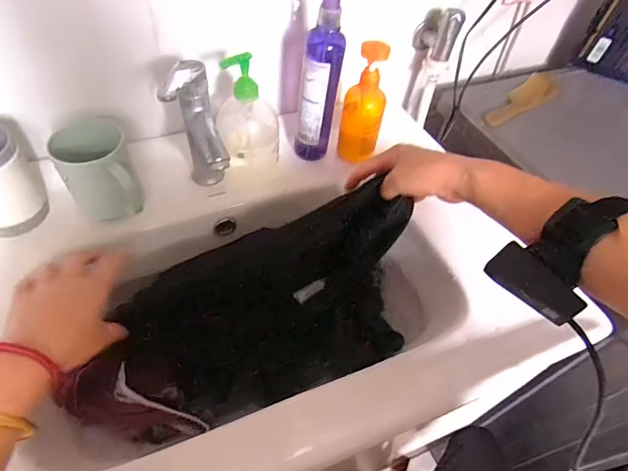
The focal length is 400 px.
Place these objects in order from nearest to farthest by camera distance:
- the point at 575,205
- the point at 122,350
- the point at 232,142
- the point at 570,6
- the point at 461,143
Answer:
1. the point at 575,205
2. the point at 122,350
3. the point at 232,142
4. the point at 461,143
5. the point at 570,6

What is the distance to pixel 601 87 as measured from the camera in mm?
737

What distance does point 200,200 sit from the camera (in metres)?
0.542

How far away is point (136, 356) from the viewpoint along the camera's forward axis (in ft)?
1.442

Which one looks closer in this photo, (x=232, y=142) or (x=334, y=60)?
(x=334, y=60)

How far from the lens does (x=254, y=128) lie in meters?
0.543

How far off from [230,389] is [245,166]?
11.50 inches

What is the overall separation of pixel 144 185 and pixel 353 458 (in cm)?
88.4

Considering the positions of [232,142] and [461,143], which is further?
[461,143]

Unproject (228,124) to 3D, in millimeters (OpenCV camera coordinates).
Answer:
(-115, -149, 534)

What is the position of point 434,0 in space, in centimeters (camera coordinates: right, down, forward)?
(18.0, -35.4, 60.5)

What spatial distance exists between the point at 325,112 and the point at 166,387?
0.393m

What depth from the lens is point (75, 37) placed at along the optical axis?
1.488 ft

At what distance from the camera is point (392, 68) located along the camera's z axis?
662 millimetres

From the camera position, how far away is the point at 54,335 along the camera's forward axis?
29.8 centimetres

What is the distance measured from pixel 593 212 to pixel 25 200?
57.1 centimetres

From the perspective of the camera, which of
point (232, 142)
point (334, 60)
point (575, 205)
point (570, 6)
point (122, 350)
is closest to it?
point (575, 205)

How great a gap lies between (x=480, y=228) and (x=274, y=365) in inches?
12.01

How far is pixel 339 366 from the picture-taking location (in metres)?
0.495

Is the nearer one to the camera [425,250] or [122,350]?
[122,350]

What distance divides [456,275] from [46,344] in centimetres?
42.6

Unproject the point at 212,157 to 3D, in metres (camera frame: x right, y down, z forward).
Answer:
(-0.110, -0.084, 0.426)

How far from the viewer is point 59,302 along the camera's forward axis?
0.321 meters
